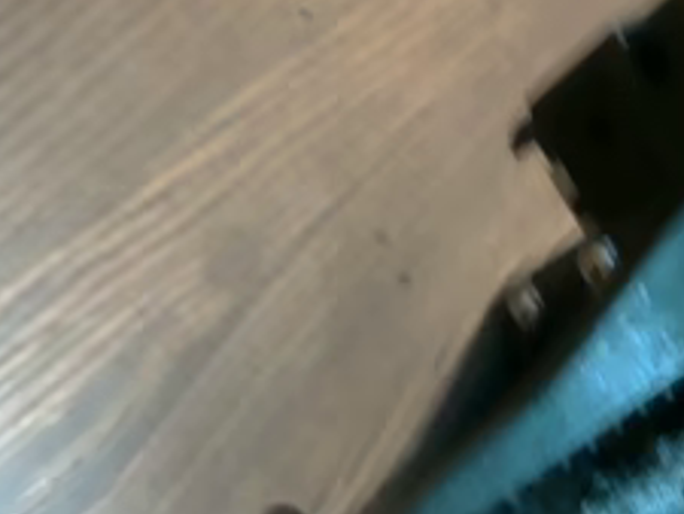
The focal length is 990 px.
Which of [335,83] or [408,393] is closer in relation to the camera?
[408,393]

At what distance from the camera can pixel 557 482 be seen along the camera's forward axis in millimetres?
127

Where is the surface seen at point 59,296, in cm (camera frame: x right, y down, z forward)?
(-12.3, 1.8, 43.1)

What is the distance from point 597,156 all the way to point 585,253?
17 mm

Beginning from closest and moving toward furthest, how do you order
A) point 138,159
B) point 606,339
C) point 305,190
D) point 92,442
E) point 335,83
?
1. point 606,339
2. point 92,442
3. point 138,159
4. point 305,190
5. point 335,83

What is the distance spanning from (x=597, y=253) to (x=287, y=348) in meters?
0.32

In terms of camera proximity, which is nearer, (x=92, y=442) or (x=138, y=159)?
(x=92, y=442)

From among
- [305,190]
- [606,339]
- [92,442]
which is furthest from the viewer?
[305,190]

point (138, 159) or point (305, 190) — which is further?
point (305, 190)

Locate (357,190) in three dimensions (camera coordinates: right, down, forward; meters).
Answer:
(0.008, -0.034, 0.527)

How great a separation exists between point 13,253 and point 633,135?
33.0 centimetres

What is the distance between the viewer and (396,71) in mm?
571

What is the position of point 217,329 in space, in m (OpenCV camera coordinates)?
(-0.058, 0.035, 0.460)

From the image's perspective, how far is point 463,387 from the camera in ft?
0.52

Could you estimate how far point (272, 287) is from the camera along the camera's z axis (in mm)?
482

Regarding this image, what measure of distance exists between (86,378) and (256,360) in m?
0.08

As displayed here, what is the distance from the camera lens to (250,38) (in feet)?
1.74

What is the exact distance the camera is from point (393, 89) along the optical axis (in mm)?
565

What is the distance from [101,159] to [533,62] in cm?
29.3

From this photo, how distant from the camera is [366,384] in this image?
1.595 feet

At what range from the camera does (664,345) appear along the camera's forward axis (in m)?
0.12

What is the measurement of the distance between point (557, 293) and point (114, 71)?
0.36m

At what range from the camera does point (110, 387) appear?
425mm
